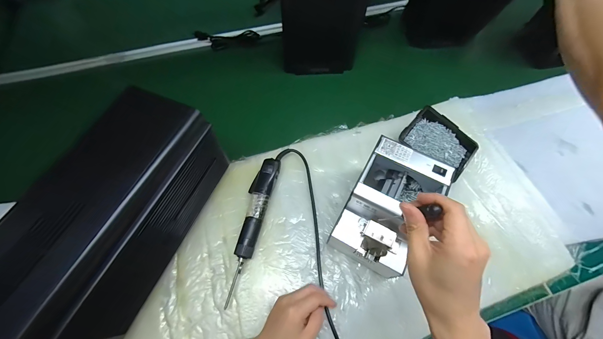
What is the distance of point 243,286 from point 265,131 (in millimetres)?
653

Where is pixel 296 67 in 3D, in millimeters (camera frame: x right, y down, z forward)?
(-13, -273, 678)

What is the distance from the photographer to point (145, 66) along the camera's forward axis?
2.397 feet

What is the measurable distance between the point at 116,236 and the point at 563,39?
728 millimetres

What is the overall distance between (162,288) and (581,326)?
89.4cm

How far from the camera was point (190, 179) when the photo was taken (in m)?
0.403

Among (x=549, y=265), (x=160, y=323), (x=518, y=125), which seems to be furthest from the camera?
(x=518, y=125)

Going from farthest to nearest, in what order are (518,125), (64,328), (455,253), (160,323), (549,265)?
(518,125)
(549,265)
(160,323)
(64,328)
(455,253)

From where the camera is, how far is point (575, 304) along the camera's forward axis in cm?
59.6

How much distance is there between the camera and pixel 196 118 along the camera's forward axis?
0.379m

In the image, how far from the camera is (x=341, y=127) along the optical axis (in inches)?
23.68

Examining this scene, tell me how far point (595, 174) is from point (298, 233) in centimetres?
67.1

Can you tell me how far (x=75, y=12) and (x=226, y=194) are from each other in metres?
1.050

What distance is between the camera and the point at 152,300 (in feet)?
1.438

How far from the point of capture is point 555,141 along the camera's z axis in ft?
1.986

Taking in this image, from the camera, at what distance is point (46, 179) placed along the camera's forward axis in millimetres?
326

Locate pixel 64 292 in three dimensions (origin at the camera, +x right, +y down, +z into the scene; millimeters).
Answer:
(-259, 134, 278)

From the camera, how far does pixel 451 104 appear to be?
63.6 centimetres

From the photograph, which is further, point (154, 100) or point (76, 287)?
point (154, 100)

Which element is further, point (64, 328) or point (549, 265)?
point (549, 265)

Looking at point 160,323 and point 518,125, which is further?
point 518,125

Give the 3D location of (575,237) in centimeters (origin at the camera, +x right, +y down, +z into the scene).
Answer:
(53.8, 13.3, 49.9)

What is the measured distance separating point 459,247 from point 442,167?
0.192 m
